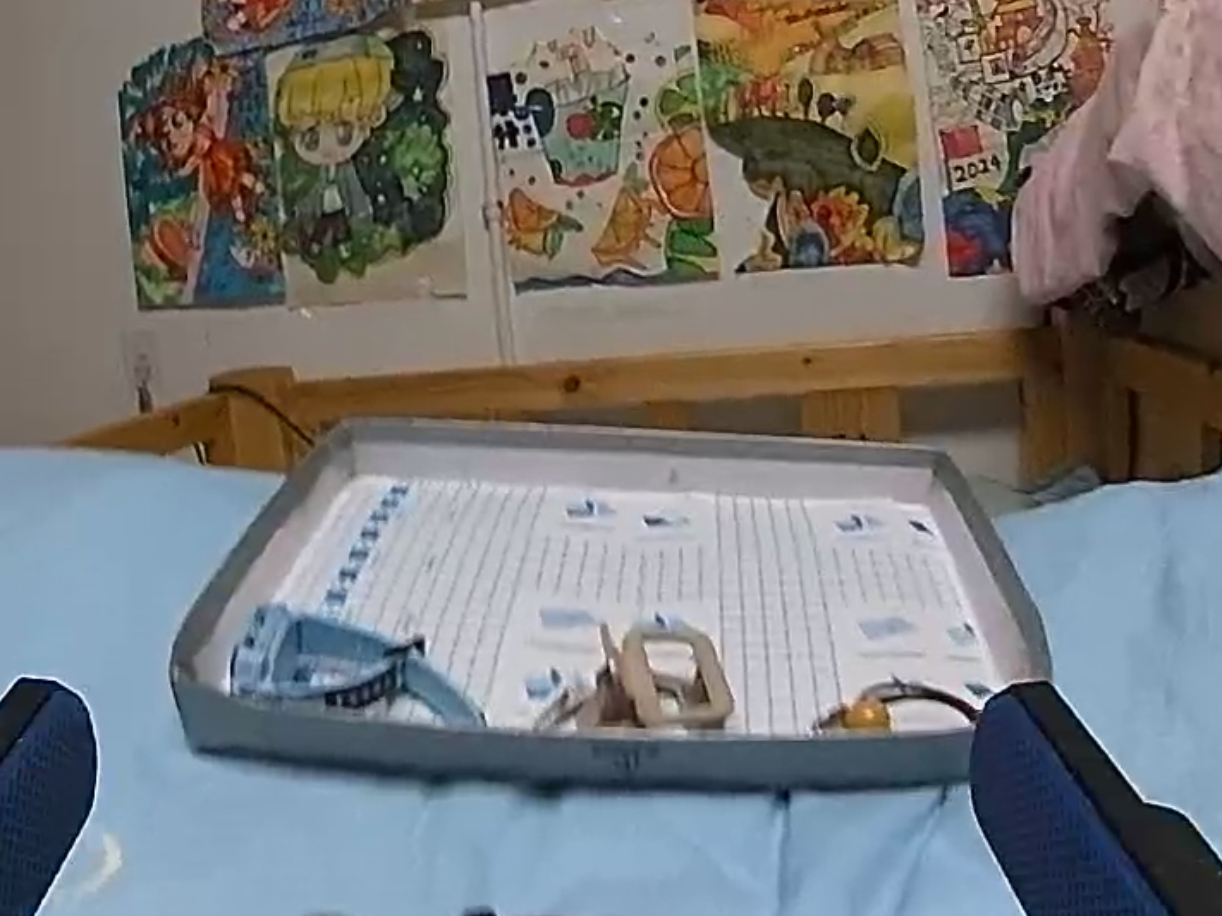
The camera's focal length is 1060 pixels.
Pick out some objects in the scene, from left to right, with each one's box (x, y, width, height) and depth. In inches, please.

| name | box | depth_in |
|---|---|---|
| colorful children's drawing | [119, 38, 166, 271] | 56.2 |
| gray shallow box | [170, 419, 878, 372] | 19.6 |
| colorful children's drawing | [265, 29, 201, 275] | 53.4 |

